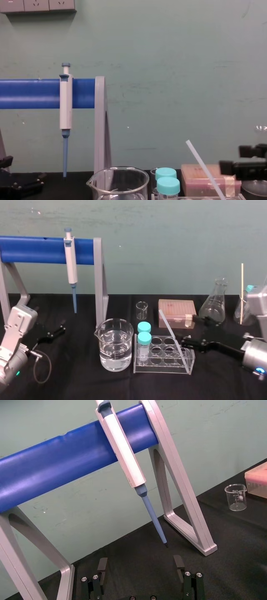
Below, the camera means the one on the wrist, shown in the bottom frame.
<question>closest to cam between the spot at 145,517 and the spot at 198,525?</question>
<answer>spot at 198,525</answer>
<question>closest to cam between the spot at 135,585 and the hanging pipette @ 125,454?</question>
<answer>hanging pipette @ 125,454</answer>
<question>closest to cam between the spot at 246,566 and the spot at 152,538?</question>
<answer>spot at 246,566</answer>
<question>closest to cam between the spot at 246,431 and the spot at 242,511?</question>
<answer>spot at 242,511</answer>
